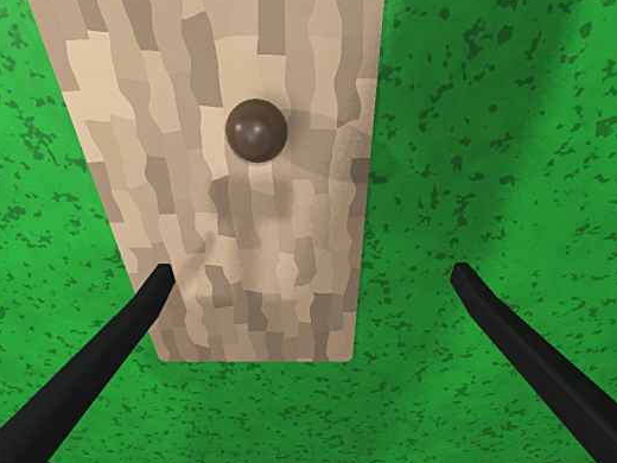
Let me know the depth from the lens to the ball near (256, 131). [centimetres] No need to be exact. 20 centimeters
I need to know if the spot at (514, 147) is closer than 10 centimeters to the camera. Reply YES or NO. NO
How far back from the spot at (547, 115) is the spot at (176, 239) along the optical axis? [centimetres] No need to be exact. 5 centimeters
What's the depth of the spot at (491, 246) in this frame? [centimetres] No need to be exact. 30 centimeters
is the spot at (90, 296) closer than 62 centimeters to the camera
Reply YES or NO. YES
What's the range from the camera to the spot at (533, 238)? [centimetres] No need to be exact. 30 centimeters
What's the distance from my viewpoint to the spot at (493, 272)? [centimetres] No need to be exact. 32 centimeters
